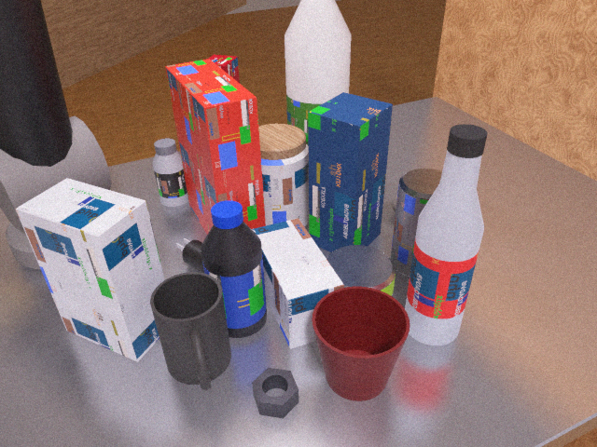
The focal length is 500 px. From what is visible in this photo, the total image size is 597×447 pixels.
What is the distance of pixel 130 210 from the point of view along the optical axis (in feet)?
1.471

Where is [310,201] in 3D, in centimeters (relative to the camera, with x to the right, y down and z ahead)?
(1.5, -2.8, 63.1)

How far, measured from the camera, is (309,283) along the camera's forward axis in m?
0.501

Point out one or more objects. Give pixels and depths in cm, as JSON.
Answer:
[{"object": "mug", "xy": [184, 332], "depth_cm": 44.7}, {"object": "bottle", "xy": [447, 242], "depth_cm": 44.6}, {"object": "jar", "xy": [284, 173], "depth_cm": 62.3}, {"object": "box", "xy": [97, 263], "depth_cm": 44.2}]

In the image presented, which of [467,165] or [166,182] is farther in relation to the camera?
[166,182]

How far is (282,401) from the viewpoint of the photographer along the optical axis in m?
0.449

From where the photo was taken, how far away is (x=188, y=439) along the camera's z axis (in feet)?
1.454

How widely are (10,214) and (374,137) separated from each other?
44.5 cm

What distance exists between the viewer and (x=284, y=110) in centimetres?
291.3

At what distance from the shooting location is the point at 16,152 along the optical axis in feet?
1.838

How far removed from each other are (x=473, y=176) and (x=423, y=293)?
0.132 meters

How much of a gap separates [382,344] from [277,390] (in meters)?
0.113

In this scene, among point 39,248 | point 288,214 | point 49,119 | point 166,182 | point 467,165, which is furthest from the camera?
point 166,182

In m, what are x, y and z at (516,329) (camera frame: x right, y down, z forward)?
(0.236, 0.115, 0.541)

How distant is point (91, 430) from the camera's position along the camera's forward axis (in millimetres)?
452

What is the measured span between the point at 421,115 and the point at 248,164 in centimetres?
55.3

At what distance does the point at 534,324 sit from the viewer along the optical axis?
0.545m

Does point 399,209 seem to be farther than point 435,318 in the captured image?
Yes
